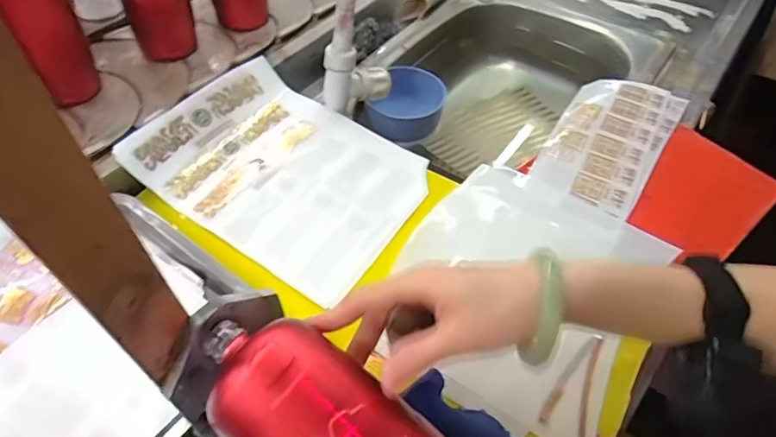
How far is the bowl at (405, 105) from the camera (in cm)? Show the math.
Edge pixels: (364, 104), (444, 104)
Physical span: about 10.7 cm
Span in the image = 444 - 364 = 80 px
Focal length: about 500 px
Distance = focal length * physical span / span in the image = 500 * 10.7 / 80 = 66.9 cm
